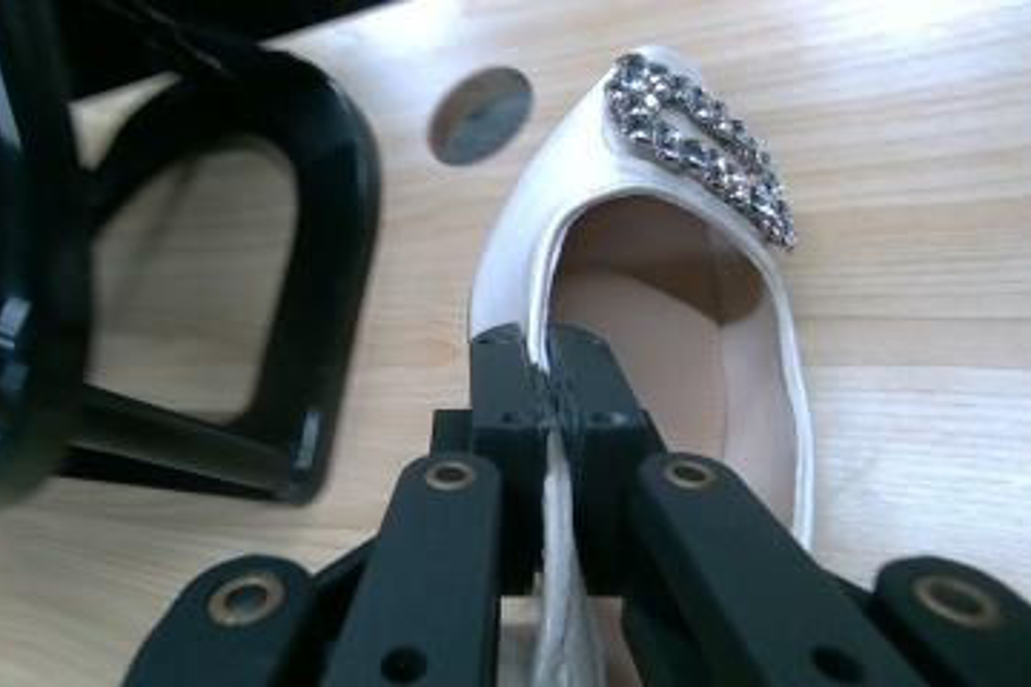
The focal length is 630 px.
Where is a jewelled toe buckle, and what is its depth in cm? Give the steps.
Position in the image: (731, 164)
Edges: (614, 75), (786, 203)
Size in pixels = sqrt((786 - 614)^2 + (203 - 75)^2) = 214 px
True size ≈ 5.7 cm
Depth = focal length * true size / size in pixels = 630 * 5.7 / 214 = 16.8 cm
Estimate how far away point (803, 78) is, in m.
0.199
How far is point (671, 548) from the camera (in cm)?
6.2
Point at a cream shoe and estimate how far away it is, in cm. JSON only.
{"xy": [642, 221], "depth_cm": 16.7}
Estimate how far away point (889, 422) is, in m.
0.155
